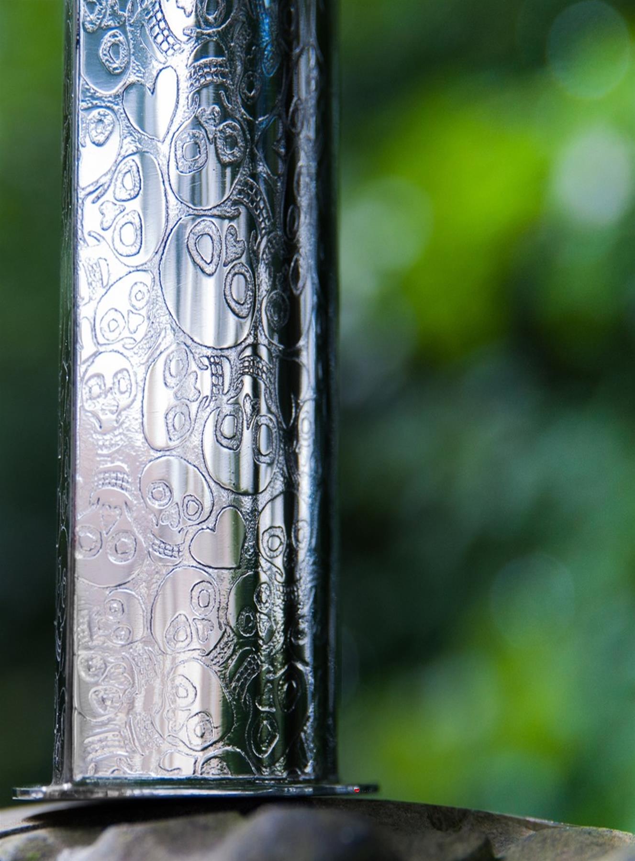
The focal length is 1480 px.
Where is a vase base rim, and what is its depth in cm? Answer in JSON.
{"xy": [186, 788], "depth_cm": 16.7}
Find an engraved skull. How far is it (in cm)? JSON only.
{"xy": [206, 136], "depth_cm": 17.9}
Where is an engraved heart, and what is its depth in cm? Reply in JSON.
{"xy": [152, 104], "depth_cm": 17.9}
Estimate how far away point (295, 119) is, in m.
0.186
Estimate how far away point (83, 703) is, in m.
0.171
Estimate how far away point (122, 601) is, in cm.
17.2
